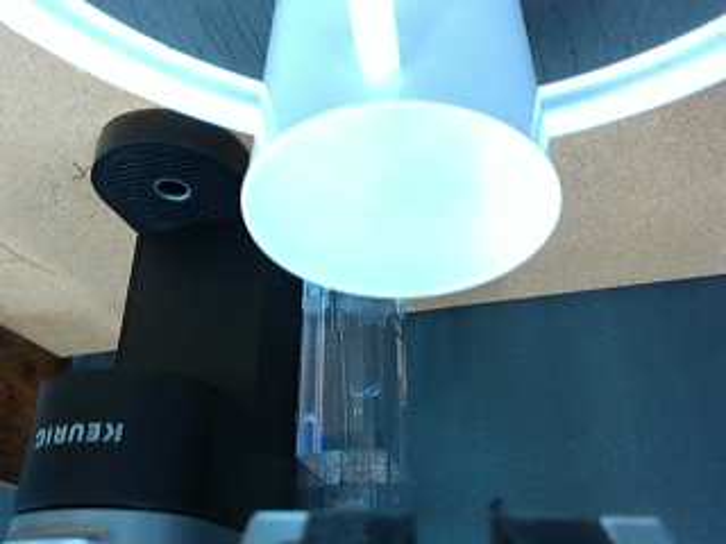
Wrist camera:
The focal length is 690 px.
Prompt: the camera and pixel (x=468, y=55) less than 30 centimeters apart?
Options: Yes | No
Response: Yes

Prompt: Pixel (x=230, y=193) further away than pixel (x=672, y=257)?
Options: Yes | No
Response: No

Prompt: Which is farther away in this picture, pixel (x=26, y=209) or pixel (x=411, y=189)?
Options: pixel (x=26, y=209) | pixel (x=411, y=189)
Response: pixel (x=26, y=209)

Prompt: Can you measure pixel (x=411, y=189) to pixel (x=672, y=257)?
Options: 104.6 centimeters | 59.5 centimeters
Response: 59.5 centimeters

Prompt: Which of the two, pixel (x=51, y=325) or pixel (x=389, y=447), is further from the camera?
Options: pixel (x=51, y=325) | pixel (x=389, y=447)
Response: pixel (x=51, y=325)

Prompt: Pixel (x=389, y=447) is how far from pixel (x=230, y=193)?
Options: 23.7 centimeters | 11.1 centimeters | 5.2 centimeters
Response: 23.7 centimeters

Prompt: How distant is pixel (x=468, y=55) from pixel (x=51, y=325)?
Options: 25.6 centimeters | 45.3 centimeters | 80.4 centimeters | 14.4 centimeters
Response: 80.4 centimeters

